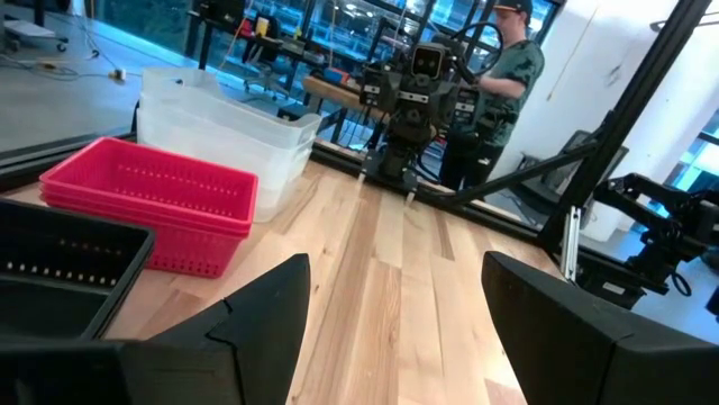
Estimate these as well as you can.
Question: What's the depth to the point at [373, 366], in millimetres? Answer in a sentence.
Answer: From the viewpoint of this photo, the point at [373, 366] is 315 millimetres away.

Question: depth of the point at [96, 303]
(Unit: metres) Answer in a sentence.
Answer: In camera coordinates, the point at [96, 303] has a depth of 0.258 metres.

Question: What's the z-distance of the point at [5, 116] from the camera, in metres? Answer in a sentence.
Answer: Along the camera's viewing axis, the point at [5, 116] is 2.259 metres out.

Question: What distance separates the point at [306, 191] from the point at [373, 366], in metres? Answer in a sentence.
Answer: In the real scene, the point at [306, 191] and the point at [373, 366] are separated by 0.348 metres, point to point.

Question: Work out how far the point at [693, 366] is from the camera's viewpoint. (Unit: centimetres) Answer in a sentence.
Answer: From the lens, the point at [693, 366] is about 4.5 centimetres away.

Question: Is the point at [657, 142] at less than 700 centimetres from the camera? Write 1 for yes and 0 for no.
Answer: 1

